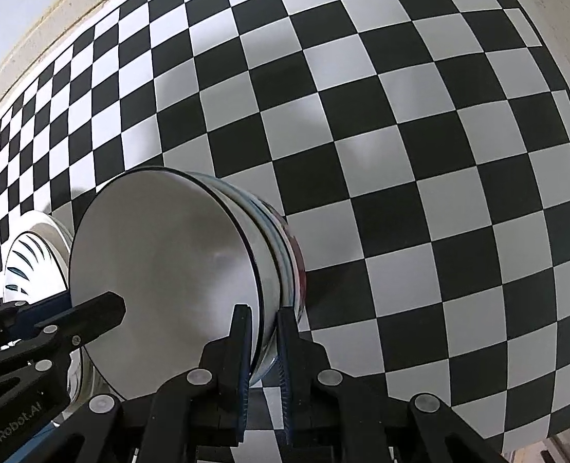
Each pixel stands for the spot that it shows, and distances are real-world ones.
distance between the spot at pixel 274,190 and the spot at pixel 455,146 = 120 millimetres
distance between the spot at pixel 396,39 and the spot at pixel 496,308 = 187 millimetres
distance between the spot at pixel 34,372 and the spot at pixel 407,95 = 235 millimetres
less depth (the spot at pixel 34,372 vs the spot at pixel 496,308) = the spot at pixel 34,372
camera-to-spot at pixel 396,39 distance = 181 millimetres
closest to lens, the spot at pixel 455,146 or the spot at pixel 125,379 = the spot at pixel 125,379
the spot at pixel 407,95 z-depth = 180 millimetres
the spot at pixel 274,190 z-depth = 204 millimetres
